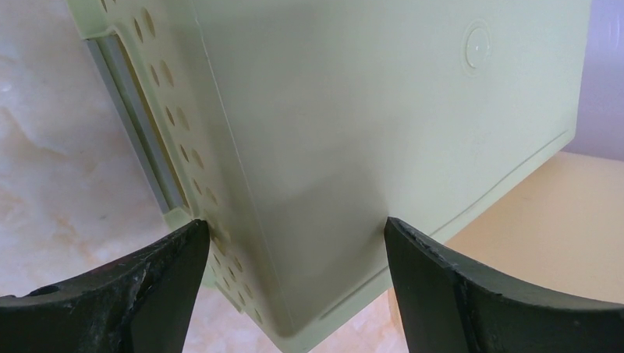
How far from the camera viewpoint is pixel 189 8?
0.291ft

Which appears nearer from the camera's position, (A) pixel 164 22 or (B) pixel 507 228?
(A) pixel 164 22

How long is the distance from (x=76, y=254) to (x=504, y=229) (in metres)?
0.26

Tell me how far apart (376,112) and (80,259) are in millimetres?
149

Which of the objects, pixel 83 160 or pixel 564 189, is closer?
pixel 83 160

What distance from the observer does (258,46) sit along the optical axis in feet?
0.33

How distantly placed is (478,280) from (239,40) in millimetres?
89

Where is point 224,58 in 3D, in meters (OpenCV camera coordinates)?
(-0.025, -0.034, 0.096)

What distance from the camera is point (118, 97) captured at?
0.15m

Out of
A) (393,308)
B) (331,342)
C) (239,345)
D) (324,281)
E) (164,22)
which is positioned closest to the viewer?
(164,22)

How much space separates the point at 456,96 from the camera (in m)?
0.16

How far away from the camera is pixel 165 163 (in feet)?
0.54

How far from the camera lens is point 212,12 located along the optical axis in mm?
92

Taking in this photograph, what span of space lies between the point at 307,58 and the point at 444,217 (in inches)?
4.42

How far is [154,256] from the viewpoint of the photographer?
0.311 ft

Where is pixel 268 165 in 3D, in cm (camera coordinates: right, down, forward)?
(-1.4, -0.4, 11.1)

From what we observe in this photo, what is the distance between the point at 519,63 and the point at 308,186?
5.81 inches

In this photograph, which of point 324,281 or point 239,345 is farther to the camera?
point 239,345

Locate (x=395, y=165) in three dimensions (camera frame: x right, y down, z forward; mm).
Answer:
(35, -5, 145)

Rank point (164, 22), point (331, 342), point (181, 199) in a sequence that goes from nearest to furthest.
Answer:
1. point (164, 22)
2. point (181, 199)
3. point (331, 342)

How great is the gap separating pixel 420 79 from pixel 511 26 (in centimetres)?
7.3

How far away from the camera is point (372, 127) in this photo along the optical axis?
0.436ft

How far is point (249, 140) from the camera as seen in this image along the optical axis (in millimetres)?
106
